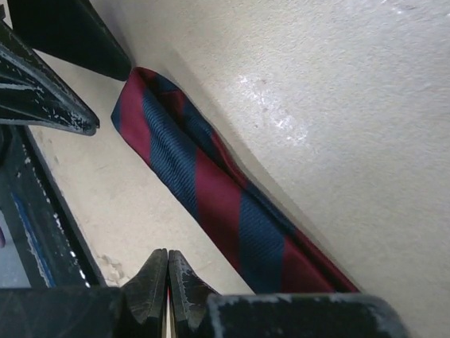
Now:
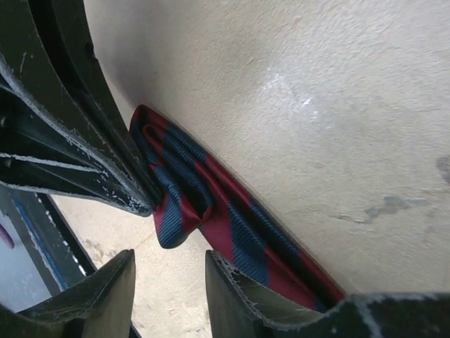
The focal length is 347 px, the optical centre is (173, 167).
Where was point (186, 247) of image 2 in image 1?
hidden
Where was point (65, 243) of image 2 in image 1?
[72, 254]
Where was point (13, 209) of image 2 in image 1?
[10, 204]
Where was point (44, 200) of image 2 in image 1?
[53, 201]
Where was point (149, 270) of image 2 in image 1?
hidden
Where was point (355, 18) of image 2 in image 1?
out of view
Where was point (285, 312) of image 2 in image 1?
on the gripper
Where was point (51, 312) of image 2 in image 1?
on the gripper
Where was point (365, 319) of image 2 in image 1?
on the gripper
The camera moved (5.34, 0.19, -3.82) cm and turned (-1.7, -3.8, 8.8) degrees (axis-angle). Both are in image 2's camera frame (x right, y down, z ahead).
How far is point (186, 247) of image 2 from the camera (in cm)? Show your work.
In image 1: hidden, so can't triangulate
Estimated depth ~ 21.3 cm
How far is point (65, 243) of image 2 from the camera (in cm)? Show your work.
In image 1: (72, 254)
Lens distortion: small
Without the rotation = (72, 254) rotated by (1.7, 3.8, -8.8) degrees = (110, 254)
Parallax in x = 110 - 65 = 45 px
Pixels from centre = 110 - 173 = -63 px
Depth = (focal length * move right - pixels from centre * move ahead) / parallax = (347 * 5.34 - (-63) * (-3.82)) / 45 = (1852.98 - 240.66) / 45 = 1612.32 / 45 = 35.8 cm
